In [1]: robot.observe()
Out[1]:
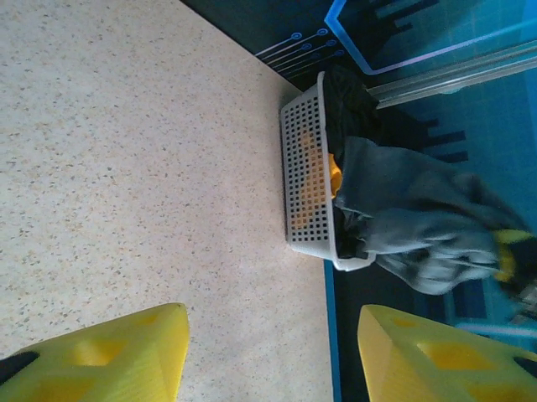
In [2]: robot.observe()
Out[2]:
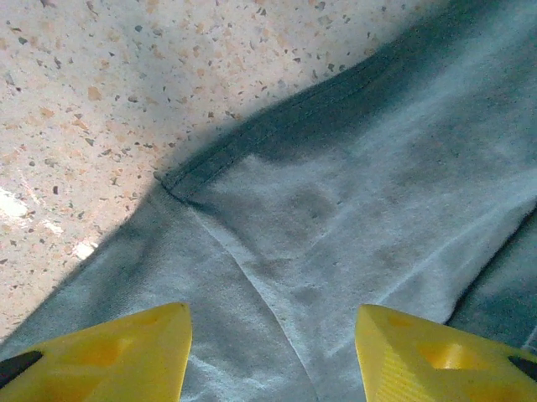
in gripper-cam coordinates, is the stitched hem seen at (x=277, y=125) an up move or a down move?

up

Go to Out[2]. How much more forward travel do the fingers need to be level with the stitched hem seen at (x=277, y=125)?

about 6.5 cm

